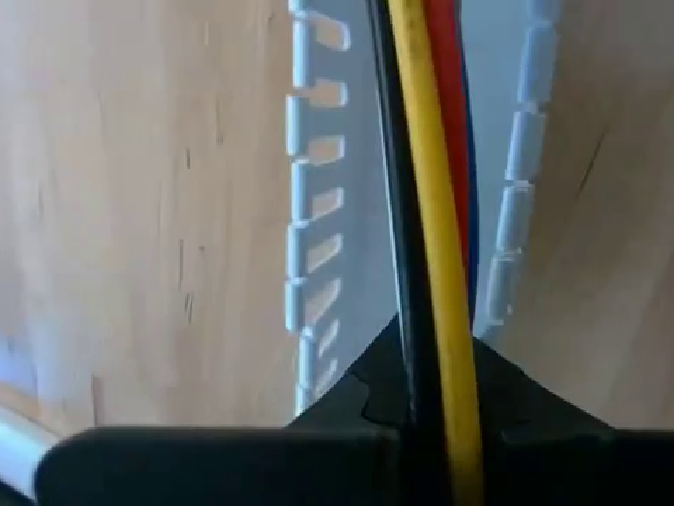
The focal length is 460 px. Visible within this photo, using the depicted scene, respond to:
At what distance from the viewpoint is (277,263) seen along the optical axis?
0.567 ft

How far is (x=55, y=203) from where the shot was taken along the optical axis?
21.7 centimetres

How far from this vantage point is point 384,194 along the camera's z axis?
146 millimetres

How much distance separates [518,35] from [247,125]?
3.61 inches

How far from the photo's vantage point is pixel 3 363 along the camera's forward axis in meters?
0.28

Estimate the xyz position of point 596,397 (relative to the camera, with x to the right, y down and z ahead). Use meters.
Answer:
(0.081, 0.045, 0.135)

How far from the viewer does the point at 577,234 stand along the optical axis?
12.5 centimetres

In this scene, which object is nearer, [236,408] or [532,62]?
[532,62]

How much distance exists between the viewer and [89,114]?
192 mm

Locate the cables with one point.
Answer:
(431,169)

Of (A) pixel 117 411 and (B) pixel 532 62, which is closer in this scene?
(B) pixel 532 62

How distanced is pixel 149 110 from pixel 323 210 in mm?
80

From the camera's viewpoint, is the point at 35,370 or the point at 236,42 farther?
the point at 35,370

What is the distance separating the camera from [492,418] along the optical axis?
0.06 m

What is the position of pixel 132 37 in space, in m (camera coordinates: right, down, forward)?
(-0.074, -0.079, 0.172)

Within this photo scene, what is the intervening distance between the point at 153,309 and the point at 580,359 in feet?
0.57

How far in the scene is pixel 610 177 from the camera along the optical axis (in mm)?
117

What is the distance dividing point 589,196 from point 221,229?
5.08 inches
